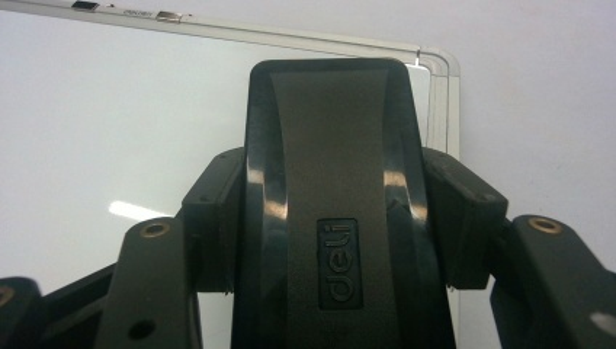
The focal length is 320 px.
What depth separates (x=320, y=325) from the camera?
66 millimetres

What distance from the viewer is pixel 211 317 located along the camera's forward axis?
0.127m

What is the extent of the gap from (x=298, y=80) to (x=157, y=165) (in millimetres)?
114

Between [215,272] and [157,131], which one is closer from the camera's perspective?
[215,272]

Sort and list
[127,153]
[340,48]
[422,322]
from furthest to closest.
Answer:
[340,48]
[127,153]
[422,322]

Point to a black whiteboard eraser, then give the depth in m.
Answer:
(330,211), 0.076 m

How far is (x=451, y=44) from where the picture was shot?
22.5cm

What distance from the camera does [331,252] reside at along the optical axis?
0.072 m

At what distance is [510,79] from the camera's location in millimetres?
207

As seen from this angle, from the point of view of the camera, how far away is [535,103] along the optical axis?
196mm

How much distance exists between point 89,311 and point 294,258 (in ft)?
0.138

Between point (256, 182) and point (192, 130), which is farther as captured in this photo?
point (192, 130)

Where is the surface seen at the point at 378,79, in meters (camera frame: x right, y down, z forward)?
(0.021, -0.028, 0.093)

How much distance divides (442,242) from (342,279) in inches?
1.13

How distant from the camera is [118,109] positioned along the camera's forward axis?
0.638 ft

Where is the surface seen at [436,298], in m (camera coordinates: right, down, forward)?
(0.029, 0.028, 0.071)

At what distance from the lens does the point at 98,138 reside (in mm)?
184

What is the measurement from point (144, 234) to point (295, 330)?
3.8 cm
